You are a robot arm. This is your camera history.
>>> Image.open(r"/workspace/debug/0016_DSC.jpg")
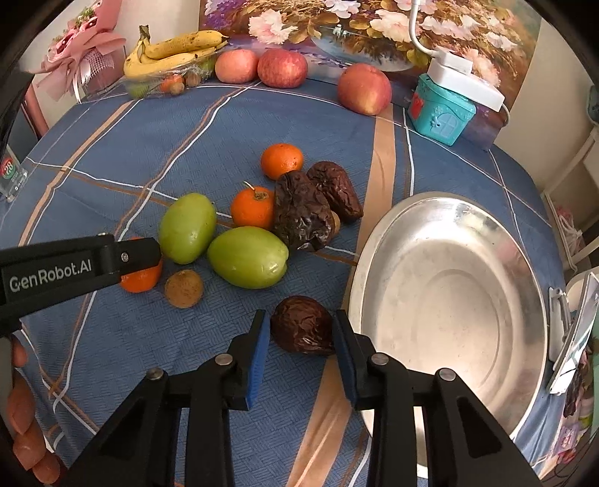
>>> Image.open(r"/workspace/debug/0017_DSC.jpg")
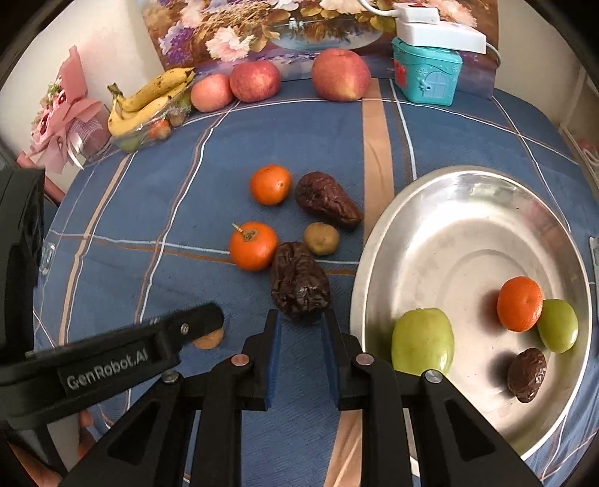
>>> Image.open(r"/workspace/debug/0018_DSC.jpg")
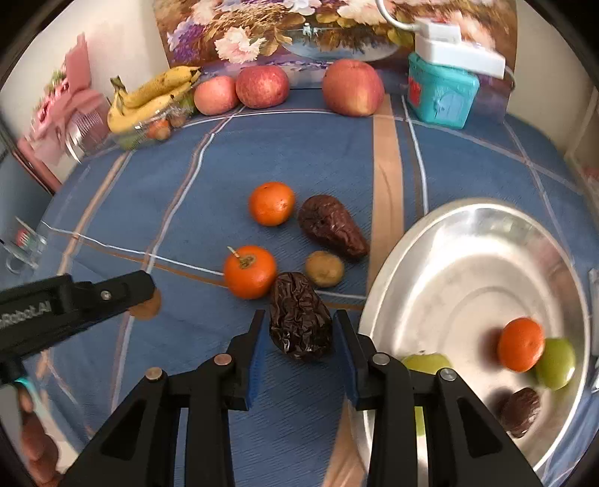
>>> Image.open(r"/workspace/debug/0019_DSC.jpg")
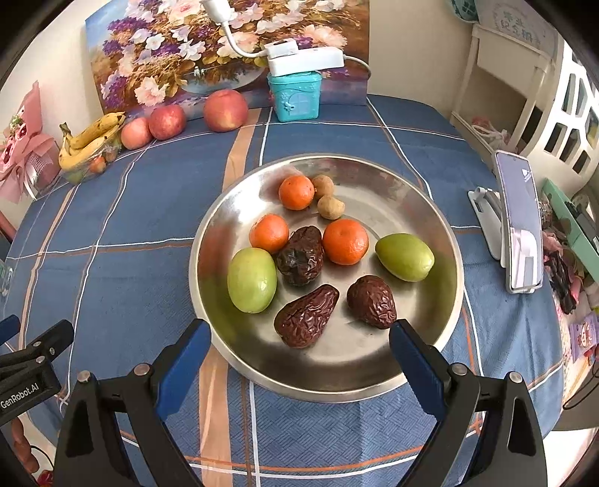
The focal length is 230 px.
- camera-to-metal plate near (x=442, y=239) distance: 18.1 cm.
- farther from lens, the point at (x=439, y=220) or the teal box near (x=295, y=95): The teal box near (x=295, y=95).
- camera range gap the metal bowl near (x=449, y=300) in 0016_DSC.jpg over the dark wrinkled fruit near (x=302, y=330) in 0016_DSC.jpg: 4.5 cm.
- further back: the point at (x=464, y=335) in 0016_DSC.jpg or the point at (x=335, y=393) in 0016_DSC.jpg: The point at (x=464, y=335) in 0016_DSC.jpg.
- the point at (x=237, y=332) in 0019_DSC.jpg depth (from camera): 16.1 cm.
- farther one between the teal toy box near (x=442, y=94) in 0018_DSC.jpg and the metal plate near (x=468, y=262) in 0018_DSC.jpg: The teal toy box.
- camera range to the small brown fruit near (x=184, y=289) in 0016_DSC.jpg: 12.7 cm.
